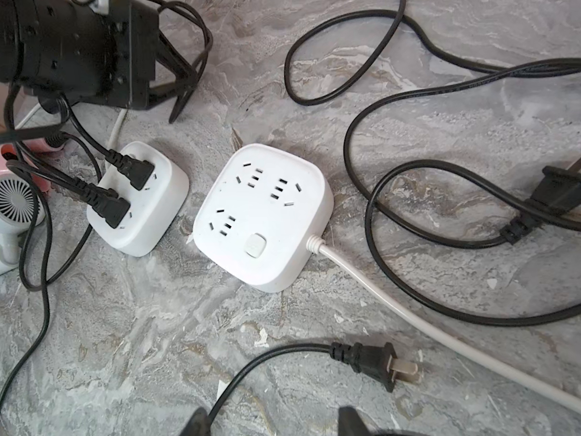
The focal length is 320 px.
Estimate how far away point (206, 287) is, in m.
0.285
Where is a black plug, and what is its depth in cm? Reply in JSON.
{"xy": [567, 189], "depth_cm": 17.5}
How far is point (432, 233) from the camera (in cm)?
21.9
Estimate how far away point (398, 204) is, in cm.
23.5
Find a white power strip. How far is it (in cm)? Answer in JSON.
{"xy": [267, 204], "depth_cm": 24.5}
